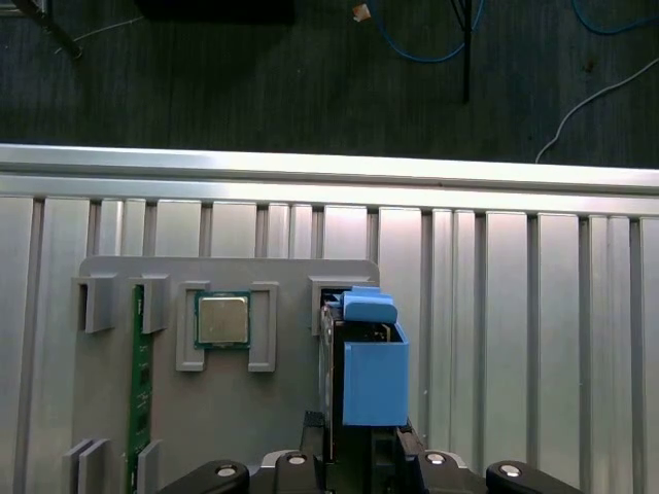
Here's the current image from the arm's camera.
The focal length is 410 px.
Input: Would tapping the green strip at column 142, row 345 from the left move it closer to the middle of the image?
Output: Yes.
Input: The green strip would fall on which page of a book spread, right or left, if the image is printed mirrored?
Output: Right.
